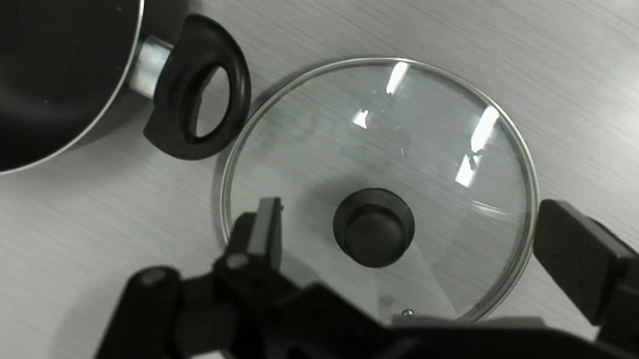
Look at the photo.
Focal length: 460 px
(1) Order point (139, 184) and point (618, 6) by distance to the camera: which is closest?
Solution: point (618, 6)
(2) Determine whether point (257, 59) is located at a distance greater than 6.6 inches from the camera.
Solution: yes
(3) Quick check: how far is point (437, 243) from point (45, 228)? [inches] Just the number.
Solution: 13.5
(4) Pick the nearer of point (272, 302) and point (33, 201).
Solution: point (272, 302)
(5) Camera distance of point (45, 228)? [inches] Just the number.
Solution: 16.5
